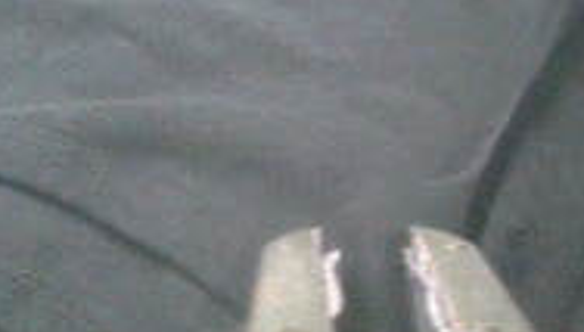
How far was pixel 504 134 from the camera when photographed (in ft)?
0.683

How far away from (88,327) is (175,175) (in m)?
0.051

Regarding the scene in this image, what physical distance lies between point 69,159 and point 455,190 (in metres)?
0.105

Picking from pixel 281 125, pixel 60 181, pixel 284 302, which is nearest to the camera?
pixel 284 302

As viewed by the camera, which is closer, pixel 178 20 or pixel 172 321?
pixel 172 321

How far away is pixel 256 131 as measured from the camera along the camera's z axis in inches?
7.63

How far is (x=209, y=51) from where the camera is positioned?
0.219 metres

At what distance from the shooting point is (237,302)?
15.9cm

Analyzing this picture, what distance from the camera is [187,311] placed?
0.156 metres

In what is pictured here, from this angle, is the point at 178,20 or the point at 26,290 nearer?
the point at 26,290

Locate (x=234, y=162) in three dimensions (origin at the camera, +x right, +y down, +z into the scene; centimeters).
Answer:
(-1.6, -0.1, 18.8)

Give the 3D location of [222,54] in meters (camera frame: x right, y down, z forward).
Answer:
(-0.022, -0.035, 0.219)

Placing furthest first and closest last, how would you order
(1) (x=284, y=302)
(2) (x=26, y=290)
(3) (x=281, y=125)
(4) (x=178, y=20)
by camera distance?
1. (4) (x=178, y=20)
2. (3) (x=281, y=125)
3. (2) (x=26, y=290)
4. (1) (x=284, y=302)

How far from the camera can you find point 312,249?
0.119 meters

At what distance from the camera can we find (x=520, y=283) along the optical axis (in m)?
0.176

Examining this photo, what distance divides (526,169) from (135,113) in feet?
0.381

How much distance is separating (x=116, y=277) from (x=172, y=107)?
0.057m

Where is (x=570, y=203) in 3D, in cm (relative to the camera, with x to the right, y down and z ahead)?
(8.3, 1.1, 19.9)

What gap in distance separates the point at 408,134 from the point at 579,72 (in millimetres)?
75

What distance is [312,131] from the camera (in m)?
0.199

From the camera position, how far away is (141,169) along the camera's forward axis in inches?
7.13

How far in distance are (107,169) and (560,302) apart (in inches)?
4.94

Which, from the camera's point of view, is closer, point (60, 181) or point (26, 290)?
point (26, 290)
